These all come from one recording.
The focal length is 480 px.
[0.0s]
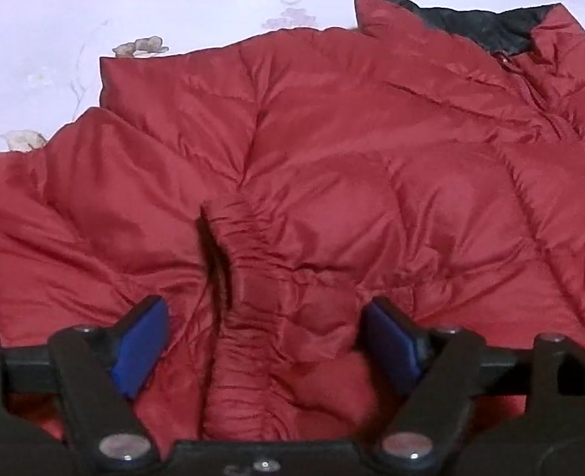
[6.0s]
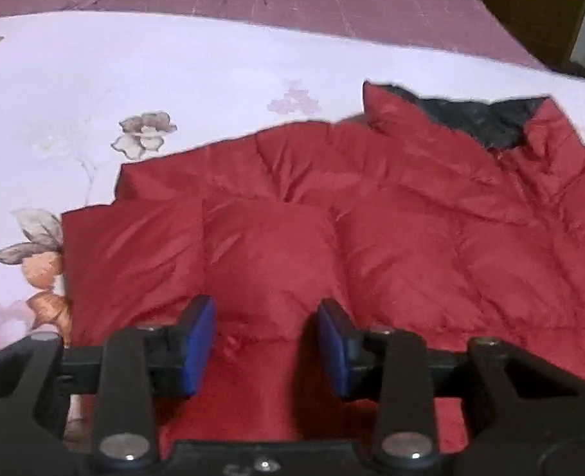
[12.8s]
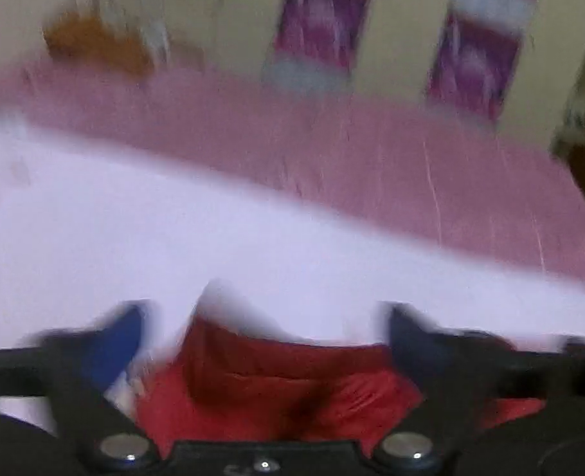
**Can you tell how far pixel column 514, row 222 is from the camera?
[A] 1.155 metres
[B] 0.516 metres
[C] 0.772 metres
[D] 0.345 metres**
[A] 1.155 metres

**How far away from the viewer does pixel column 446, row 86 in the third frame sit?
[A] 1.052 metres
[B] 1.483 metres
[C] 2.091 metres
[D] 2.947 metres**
[C] 2.091 metres

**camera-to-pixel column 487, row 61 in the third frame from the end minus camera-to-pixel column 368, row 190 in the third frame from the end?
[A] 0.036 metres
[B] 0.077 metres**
[B] 0.077 metres

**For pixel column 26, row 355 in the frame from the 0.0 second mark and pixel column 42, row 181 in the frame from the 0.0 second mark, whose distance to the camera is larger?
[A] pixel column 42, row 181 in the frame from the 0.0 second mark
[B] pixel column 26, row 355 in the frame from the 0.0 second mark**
[A] pixel column 42, row 181 in the frame from the 0.0 second mark

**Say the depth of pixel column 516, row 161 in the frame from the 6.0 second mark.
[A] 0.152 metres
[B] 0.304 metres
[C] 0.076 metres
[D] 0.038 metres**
[B] 0.304 metres

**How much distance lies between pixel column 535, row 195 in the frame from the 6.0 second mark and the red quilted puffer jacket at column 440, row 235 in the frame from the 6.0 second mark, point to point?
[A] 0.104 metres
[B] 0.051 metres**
[A] 0.104 metres

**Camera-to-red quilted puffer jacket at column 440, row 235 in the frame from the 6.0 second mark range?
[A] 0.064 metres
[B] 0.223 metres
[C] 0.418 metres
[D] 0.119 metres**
[B] 0.223 metres

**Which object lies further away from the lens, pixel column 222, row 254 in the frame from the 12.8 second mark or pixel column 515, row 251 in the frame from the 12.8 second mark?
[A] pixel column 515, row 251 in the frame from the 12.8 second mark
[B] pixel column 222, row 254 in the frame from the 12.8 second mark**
[A] pixel column 515, row 251 in the frame from the 12.8 second mark

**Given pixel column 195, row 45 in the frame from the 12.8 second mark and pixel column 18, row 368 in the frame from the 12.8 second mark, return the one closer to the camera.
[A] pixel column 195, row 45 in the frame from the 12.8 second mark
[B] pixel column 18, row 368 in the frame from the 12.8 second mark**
[B] pixel column 18, row 368 in the frame from the 12.8 second mark

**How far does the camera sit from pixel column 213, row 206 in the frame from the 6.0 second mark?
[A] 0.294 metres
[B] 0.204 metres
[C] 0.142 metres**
[B] 0.204 metres

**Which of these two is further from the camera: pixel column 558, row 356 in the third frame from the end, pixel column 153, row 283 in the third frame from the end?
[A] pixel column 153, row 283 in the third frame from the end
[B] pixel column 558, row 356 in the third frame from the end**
[A] pixel column 153, row 283 in the third frame from the end

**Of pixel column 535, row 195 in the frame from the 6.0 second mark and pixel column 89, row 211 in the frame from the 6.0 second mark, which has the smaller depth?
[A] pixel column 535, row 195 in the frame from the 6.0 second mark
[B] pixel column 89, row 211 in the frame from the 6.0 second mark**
[B] pixel column 89, row 211 in the frame from the 6.0 second mark

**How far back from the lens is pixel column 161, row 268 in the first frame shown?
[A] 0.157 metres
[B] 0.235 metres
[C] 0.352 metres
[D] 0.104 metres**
[A] 0.157 metres

